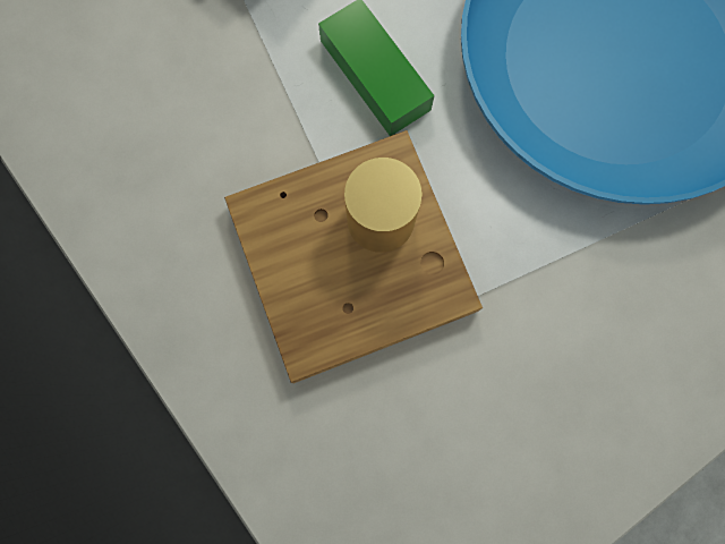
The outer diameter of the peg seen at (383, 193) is 4.8cm.
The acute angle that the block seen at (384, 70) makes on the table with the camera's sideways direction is 56°.
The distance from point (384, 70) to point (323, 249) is 14.2cm.
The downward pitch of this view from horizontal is 79°.
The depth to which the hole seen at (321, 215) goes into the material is 0.4cm.
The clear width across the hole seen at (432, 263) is 1.7cm.
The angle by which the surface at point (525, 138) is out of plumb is 64°.
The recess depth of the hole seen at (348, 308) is 0.4cm.
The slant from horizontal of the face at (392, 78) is 0°.
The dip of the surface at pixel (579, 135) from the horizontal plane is 0°.
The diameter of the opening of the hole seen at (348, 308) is 0.8cm.
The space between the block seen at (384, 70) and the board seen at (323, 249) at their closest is 0.7cm.
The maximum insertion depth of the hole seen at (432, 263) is 0.3cm.
